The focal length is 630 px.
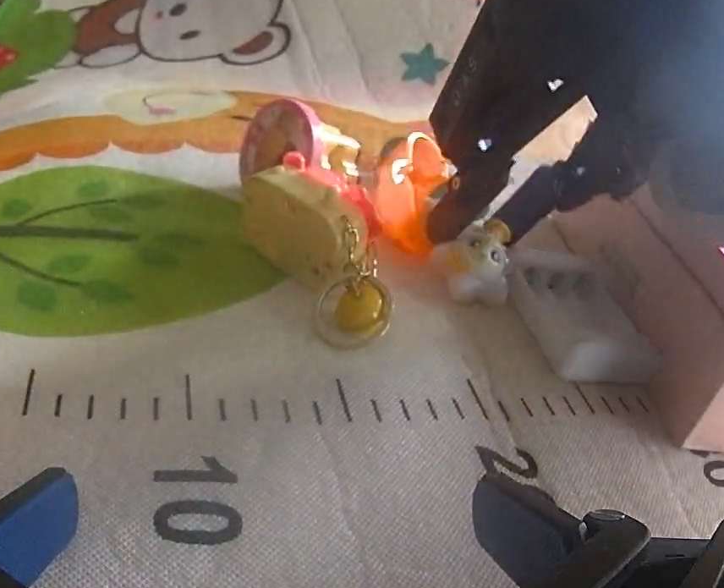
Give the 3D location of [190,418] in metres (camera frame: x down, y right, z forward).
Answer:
(0.037, -0.051, 0.183)

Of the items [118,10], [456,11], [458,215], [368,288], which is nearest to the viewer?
[368,288]

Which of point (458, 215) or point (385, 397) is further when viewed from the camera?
point (458, 215)

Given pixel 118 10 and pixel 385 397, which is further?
pixel 118 10

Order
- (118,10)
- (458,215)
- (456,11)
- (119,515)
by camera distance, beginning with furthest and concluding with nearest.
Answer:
1. (118,10)
2. (456,11)
3. (458,215)
4. (119,515)

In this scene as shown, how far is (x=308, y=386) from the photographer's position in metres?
0.208

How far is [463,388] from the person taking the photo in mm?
226

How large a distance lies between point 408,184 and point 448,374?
3.49 inches

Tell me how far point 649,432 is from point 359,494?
0.421 feet

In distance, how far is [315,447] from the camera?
18.6 cm

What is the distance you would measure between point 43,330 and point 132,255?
6.0 centimetres

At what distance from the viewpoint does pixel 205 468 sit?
168mm

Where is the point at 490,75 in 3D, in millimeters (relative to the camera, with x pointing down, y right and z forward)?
(-71, 43, 197)

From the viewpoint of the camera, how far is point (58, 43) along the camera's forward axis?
1.992ft

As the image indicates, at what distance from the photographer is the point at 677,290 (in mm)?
245

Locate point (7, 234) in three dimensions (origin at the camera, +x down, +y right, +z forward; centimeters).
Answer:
(-2.7, -15.0, 24.0)

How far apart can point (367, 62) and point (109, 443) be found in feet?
1.577

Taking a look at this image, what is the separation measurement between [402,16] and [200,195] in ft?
1.176

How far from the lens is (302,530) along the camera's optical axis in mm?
159

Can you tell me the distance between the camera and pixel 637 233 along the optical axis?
28.1cm

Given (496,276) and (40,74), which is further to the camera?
(40,74)

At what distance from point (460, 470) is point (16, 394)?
0.458 feet

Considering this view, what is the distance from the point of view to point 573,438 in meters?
0.217
